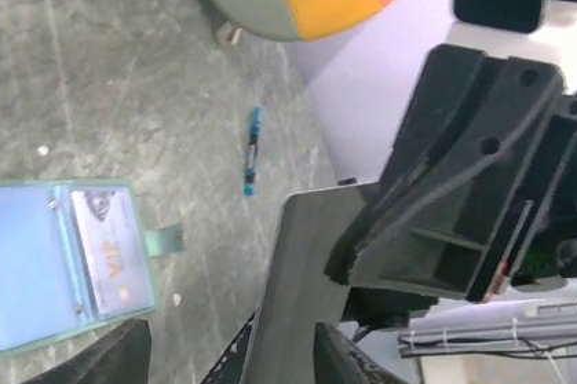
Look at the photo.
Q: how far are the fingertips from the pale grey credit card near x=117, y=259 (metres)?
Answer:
Approx. 0.261 metres.
